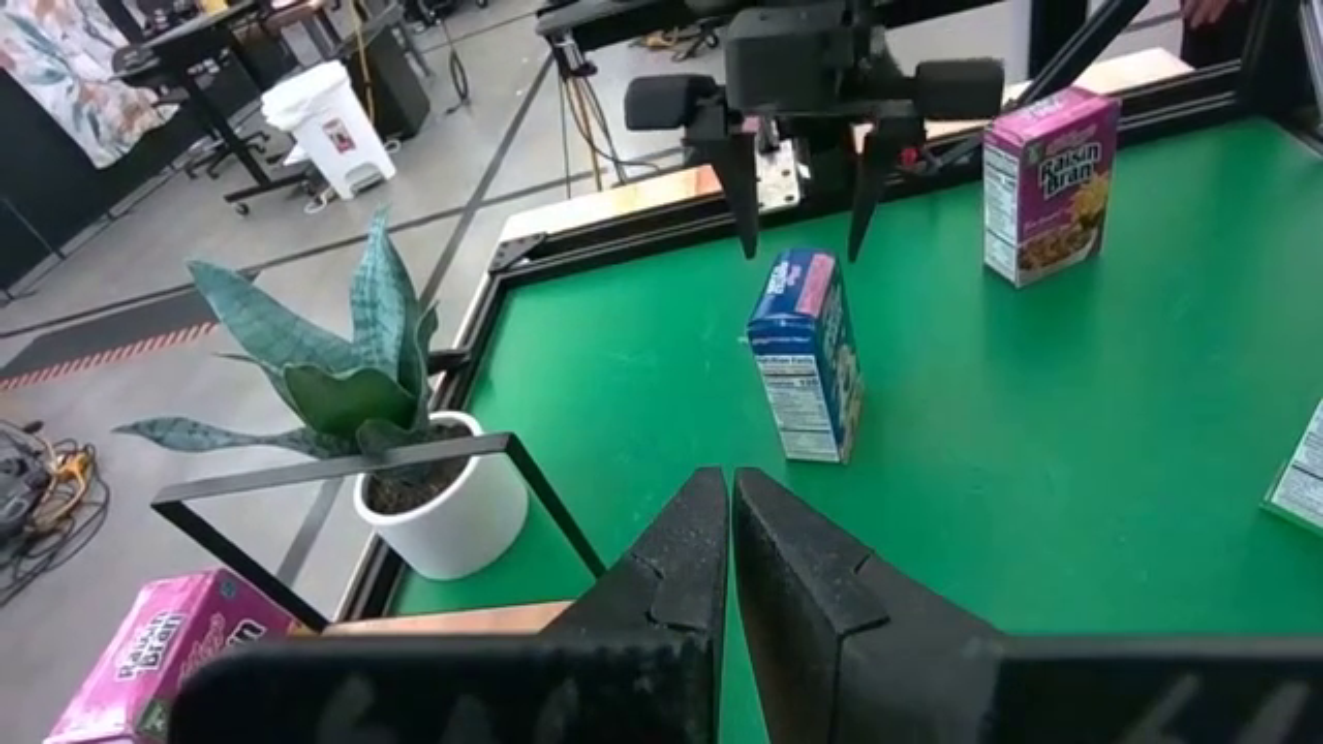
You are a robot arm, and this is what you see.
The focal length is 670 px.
Edge to edge, the pink cereal box seen at (x=1049, y=143) spans 0.08 metres.
At full length, the blue carton measures close to 0.13 metres.
In real life, the pink cereal box seen at (x=1049, y=143) is about 0.13 metres long.
The camera sees the pink cereal box seen at (x=1049, y=143) at a depth of 0.43 metres.
